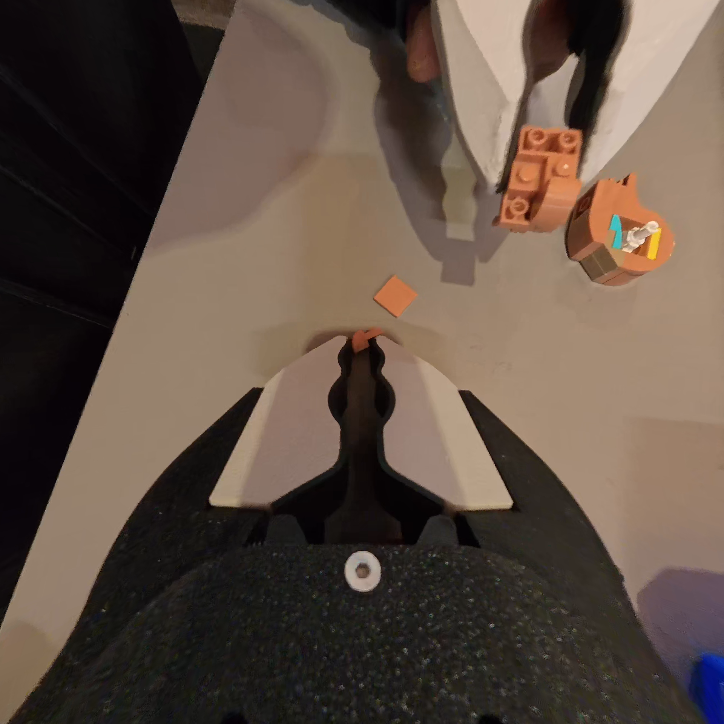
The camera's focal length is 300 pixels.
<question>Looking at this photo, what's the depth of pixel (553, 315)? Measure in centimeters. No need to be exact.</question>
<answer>15</answer>
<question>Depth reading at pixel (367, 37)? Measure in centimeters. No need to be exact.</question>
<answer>19</answer>
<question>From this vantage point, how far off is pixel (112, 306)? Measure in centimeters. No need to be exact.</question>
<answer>17</answer>
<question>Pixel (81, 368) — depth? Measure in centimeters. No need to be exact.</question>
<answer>16</answer>
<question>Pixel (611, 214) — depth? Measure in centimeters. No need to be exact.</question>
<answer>14</answer>
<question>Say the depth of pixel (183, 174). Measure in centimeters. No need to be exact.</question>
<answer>18</answer>
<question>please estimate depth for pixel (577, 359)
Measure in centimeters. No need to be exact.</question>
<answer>14</answer>
